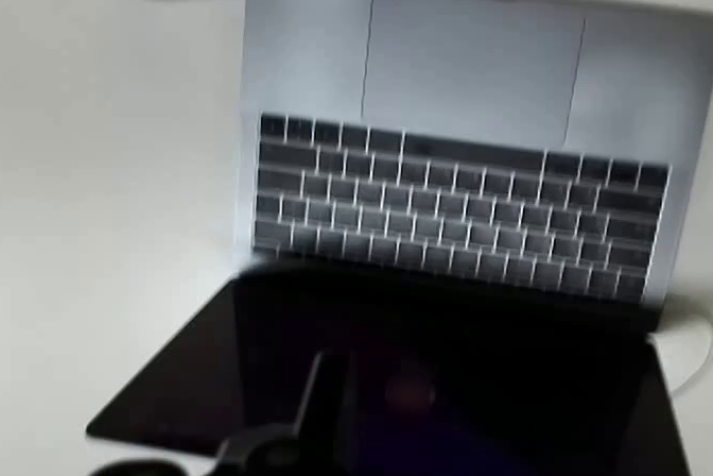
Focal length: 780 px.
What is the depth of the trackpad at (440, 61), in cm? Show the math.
Actual span ≈ 13.4 cm
Endpoints: (368, 51), (573, 81)
Span in the image = sqrt((573 - 368)^2 + (81 - 51)^2) = 207 px
Depth = focal length * actual span / span in the image = 780 * 13.4 / 207 = 50.5 cm
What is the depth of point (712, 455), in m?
0.564
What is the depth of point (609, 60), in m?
0.491
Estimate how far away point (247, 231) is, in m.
0.552
